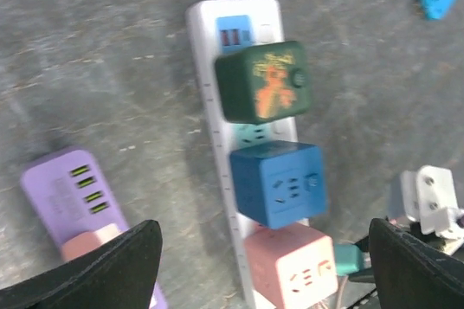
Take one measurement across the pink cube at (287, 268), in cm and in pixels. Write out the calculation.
Physical size ≈ 7.8 cm
Edge pixels: (252, 276), (333, 258)
Size in the image = √((333 - 252)² + (276 - 258)²) = 83 px
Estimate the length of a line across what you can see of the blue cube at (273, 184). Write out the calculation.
Physical size ≈ 7.8 cm
Edge pixels: (234, 192), (323, 176)
Size in the image = √((323 - 234)² + (192 - 176)²) = 90 px
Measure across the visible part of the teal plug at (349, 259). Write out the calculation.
Physical size ≈ 3.0 cm
Edge pixels: (348, 244), (350, 272)
Size in the image = √((350 - 348)² + (272 - 244)²) = 28 px
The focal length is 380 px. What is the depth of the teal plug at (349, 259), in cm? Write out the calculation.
Depth = focal length × physical size / size in the image = 380 × 3.0 / 28 = 40.7 cm
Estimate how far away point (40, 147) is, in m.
0.28
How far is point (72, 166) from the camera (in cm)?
26.6
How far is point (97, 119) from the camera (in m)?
0.30
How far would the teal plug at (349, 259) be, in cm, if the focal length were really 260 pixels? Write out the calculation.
Depth = focal length × physical size / size in the image = 260 × 3.0 / 28 = 27.9 cm
